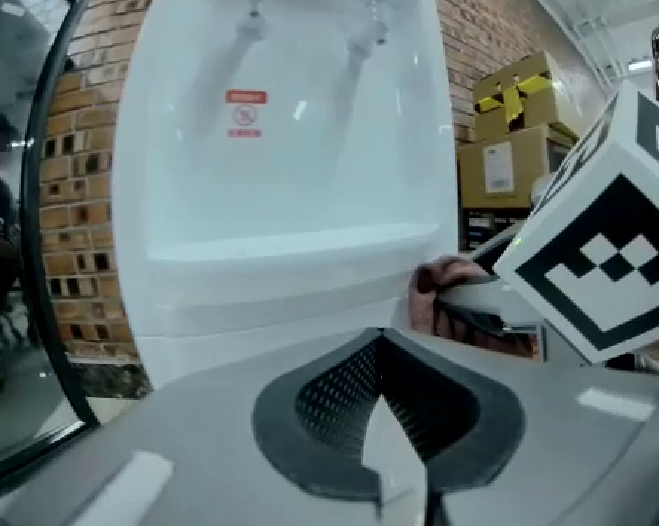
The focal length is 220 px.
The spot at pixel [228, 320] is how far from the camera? 155 mm
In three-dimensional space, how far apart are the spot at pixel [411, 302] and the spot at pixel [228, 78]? 245 mm
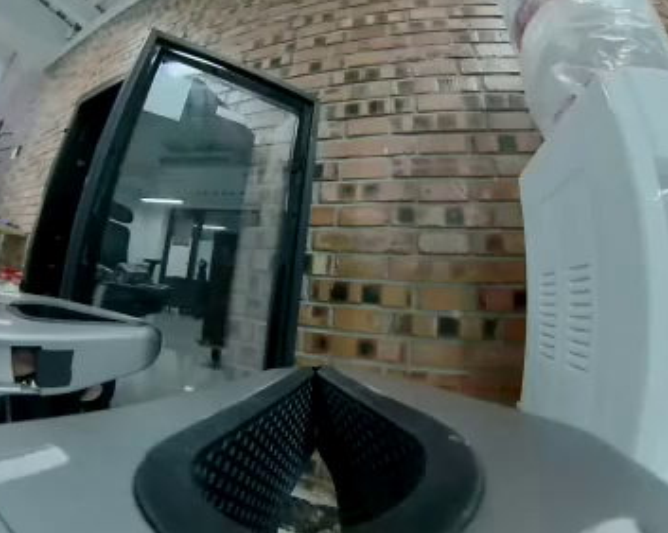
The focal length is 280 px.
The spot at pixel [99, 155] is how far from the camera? 325 mm
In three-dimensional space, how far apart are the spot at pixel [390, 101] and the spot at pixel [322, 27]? 418 mm
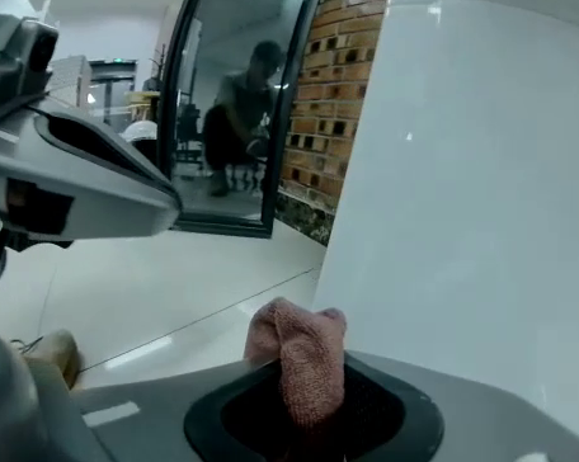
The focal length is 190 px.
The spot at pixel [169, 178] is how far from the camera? 560 mm
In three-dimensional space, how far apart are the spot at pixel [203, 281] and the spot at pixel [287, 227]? 416 mm
